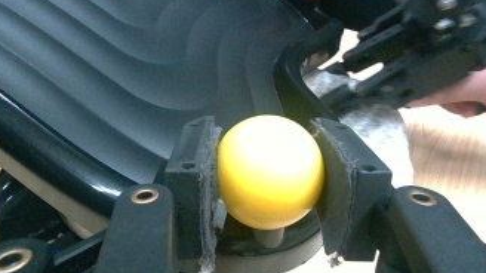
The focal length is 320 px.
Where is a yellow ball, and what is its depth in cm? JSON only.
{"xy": [270, 166], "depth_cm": 8.5}
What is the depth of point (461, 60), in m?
0.20
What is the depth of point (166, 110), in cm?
16.0
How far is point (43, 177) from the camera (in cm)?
10.4
